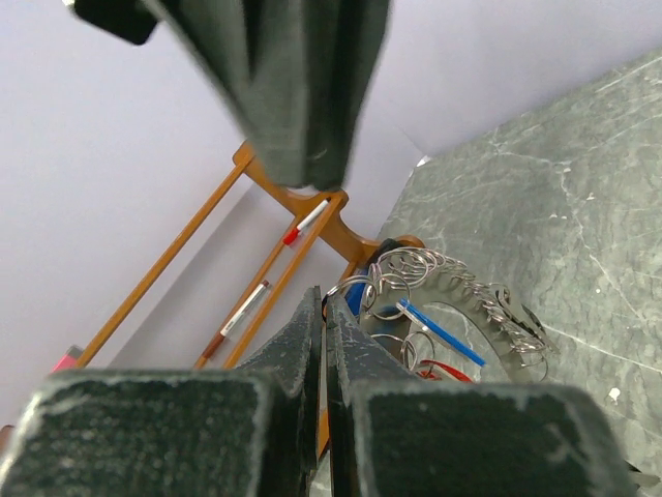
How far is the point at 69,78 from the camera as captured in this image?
0.584m

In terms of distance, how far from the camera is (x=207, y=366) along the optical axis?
590mm

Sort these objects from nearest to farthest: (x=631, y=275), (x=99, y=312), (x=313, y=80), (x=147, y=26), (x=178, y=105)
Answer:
(x=313, y=80) < (x=147, y=26) < (x=631, y=275) < (x=99, y=312) < (x=178, y=105)

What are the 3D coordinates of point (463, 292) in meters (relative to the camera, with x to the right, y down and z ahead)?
(0.068, 0.021, 0.205)

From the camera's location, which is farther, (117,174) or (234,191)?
(234,191)

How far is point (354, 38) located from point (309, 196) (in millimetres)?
542

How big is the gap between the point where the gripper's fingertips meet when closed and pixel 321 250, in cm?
62.0

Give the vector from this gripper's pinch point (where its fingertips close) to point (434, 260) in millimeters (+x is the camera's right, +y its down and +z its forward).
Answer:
(51, -14, 51)

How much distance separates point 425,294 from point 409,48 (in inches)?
26.90

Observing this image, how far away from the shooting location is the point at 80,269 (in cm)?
55.6

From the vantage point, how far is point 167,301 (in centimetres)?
62.2

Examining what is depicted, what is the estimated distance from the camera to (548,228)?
457 millimetres

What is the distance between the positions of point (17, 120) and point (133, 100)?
15.6 centimetres

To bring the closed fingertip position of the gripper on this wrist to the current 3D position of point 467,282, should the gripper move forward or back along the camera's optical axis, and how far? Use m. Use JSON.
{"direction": "forward", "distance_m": 0.057}

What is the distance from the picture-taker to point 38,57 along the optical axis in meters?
0.568

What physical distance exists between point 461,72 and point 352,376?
77.4cm

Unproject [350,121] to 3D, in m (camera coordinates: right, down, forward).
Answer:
(0.007, -0.043, 0.136)

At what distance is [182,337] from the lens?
0.625 meters

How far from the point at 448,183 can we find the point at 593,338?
44.2 cm

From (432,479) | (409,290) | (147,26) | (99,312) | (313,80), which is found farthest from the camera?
(99,312)

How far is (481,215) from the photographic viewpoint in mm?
579

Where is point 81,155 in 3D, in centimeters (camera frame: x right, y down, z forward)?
(-35.9, -13.8, 57.9)

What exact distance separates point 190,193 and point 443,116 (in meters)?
0.520

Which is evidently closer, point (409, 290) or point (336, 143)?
point (336, 143)

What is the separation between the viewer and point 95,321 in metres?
0.556

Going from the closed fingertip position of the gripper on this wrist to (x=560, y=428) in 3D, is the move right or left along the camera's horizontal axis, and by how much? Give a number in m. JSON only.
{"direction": "right", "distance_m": 0.017}

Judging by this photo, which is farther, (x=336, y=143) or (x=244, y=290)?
(x=244, y=290)
